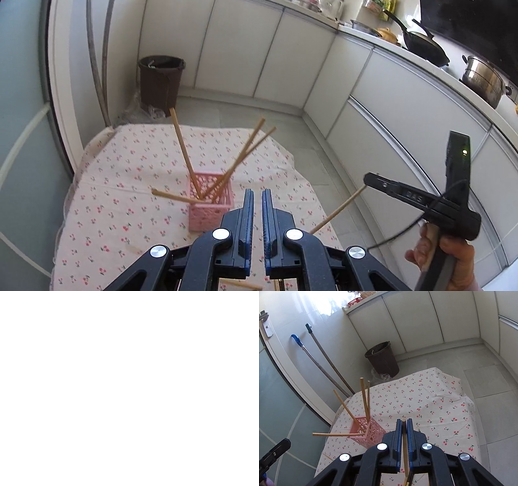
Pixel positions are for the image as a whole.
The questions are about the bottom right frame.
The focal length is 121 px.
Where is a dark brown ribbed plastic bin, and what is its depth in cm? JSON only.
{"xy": [382, 358], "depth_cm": 99.1}
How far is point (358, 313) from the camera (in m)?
0.939
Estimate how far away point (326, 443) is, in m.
0.465
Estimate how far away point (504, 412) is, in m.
0.501
